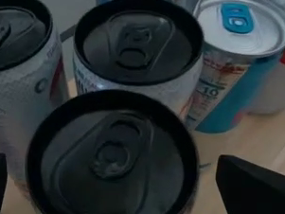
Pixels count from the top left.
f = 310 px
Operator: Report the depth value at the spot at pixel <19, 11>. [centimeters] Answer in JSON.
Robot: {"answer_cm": 14.0}
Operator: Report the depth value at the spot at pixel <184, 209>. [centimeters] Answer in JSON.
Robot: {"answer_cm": 9.2}
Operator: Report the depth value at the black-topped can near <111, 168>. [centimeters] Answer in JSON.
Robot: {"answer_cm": 9.5}
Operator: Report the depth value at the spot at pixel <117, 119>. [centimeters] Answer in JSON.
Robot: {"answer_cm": 10.6}
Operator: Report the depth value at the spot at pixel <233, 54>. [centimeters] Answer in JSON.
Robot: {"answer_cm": 16.0}
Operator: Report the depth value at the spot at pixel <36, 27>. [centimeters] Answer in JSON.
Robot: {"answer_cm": 13.4}
